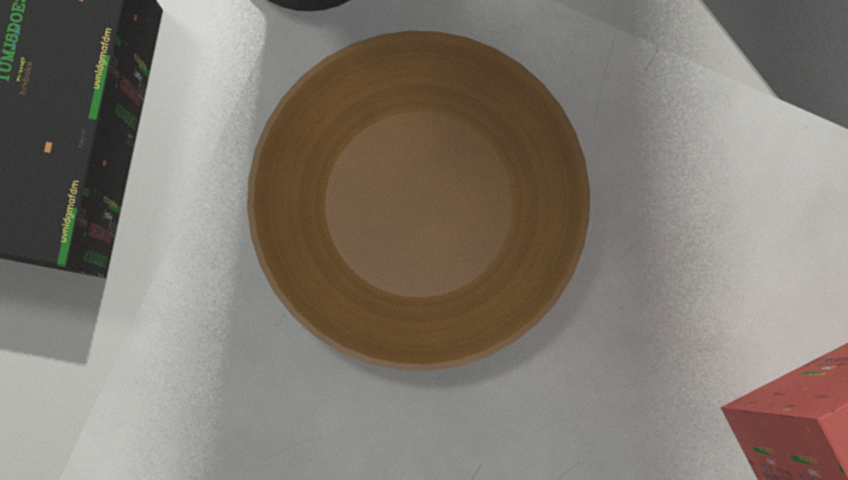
Please give distance of the plate located at 418,200 from pixel 17,40.
around 19.4 centimeters

distance camera the plate located at 418,200
around 63.7 centimeters

More than 100 centimeters between the camera and pixel 617,187? Reply YES or NO.
NO

Q: distance between pixel 216,149 and pixel 617,187?
around 19.2 centimeters

I want to know how far pixel 412,149 is from the camera.
around 64.0 centimeters

